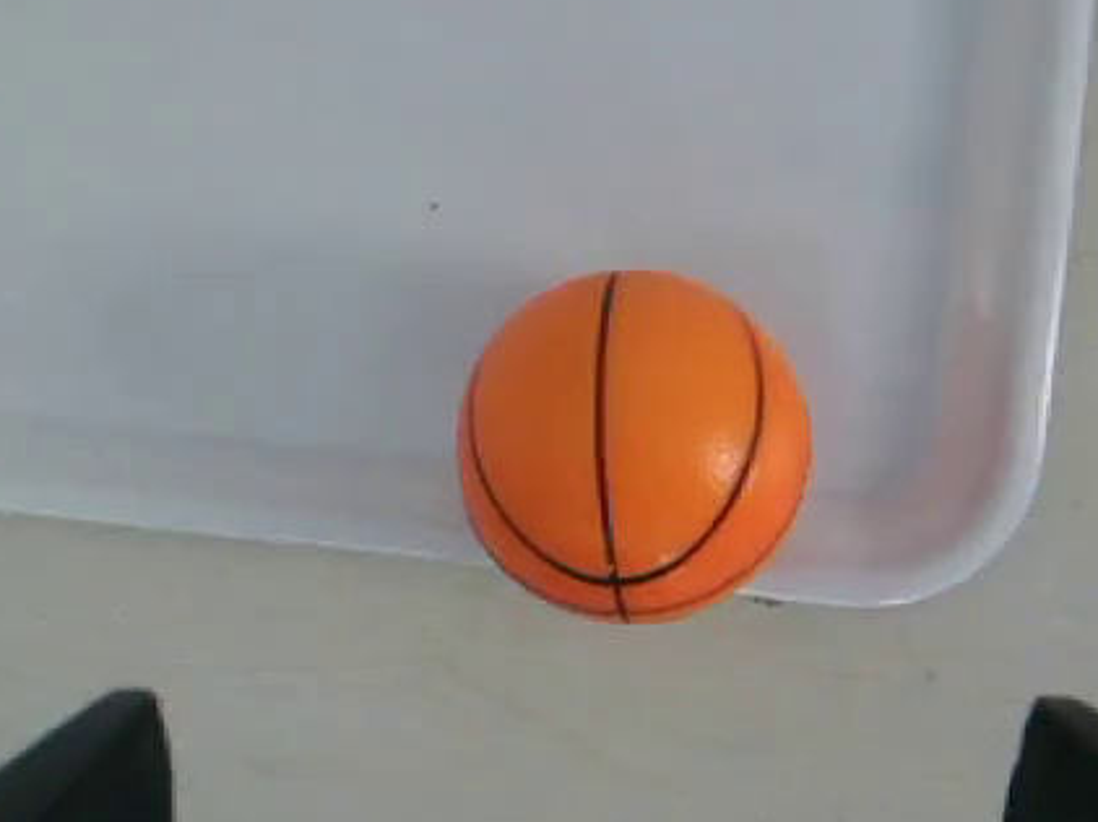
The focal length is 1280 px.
Q1. Assuming x increases rightward, does the tray at [178, 172] have a larger x-coordinate than the image's centre pixel?
A1. no

Q2. If the tray at [178, 172] slid sideways at a constant speed, which way, left or right, would get it out of the photo later?
A2. right

